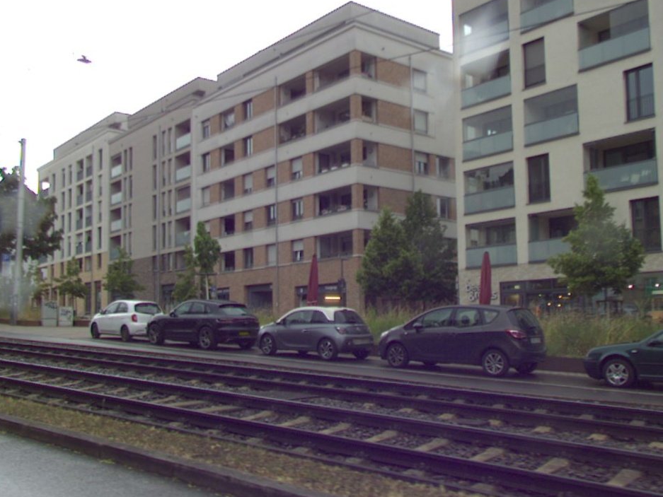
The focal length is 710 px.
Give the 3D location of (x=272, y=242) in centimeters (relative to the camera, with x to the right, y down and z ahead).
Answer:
(-440, -43, 5196)

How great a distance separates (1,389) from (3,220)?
34450 mm

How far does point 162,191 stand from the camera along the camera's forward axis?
66.0 m

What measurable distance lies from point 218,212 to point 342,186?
51.3 ft

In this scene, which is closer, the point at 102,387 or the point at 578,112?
the point at 102,387

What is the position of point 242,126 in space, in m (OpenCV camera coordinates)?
(-7.11, -9.35, 55.88)

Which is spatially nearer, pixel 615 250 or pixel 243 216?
pixel 615 250

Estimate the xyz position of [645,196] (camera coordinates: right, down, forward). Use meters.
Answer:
(13.51, -2.18, 31.12)

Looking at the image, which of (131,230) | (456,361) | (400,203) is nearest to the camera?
(456,361)

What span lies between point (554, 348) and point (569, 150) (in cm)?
1815

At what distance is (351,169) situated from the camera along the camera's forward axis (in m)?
45.7

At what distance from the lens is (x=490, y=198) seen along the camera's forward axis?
37.2 m

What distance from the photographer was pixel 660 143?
1210 inches

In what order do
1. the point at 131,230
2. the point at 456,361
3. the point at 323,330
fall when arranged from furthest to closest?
the point at 131,230 > the point at 323,330 > the point at 456,361

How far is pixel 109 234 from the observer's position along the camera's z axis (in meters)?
75.3

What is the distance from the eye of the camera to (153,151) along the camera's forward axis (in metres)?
68.4

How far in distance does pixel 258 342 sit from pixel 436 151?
107ft

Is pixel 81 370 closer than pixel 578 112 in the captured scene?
Yes

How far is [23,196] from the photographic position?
138 ft

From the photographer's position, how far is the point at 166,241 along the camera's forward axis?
6498 cm

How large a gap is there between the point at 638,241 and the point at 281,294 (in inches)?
1172

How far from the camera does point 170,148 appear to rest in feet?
213

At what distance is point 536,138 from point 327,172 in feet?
59.5
